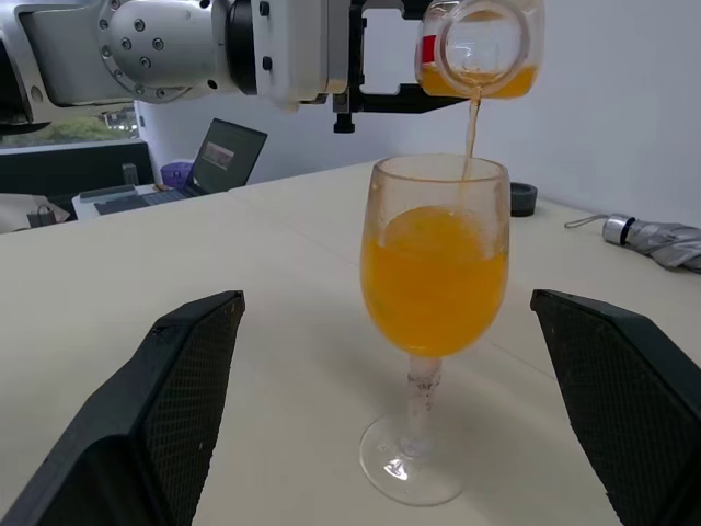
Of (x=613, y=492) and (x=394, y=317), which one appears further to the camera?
(x=394, y=317)

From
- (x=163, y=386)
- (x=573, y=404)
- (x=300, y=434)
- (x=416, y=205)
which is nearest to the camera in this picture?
(x=163, y=386)

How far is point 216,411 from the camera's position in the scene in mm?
82

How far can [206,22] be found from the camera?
0.699ft

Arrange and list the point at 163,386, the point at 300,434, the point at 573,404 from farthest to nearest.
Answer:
the point at 300,434 > the point at 573,404 > the point at 163,386

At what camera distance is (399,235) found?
0.181 meters

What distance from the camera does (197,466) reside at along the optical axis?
73 millimetres

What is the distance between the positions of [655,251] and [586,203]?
6.88 inches

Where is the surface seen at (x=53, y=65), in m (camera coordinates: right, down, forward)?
(-0.152, -0.103, 0.223)

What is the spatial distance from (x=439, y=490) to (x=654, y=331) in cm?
21.2

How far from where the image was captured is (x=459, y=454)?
0.884ft

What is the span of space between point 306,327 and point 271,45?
254 millimetres

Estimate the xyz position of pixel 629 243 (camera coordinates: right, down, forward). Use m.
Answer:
(0.355, -0.024, 0.536)

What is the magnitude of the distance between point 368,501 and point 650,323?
0.697ft

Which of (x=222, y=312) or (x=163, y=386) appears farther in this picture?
(x=222, y=312)

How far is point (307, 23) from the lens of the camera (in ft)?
0.602

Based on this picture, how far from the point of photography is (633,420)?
2.67 inches

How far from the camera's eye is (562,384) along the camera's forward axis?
3.58 inches

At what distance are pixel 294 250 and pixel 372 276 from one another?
0.354 m

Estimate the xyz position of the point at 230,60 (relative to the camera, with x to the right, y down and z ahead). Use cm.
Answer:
(-5.9, -10.5, 22.3)

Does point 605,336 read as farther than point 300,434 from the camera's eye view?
No

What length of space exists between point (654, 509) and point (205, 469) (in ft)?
0.235

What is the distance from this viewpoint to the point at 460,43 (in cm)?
18.2
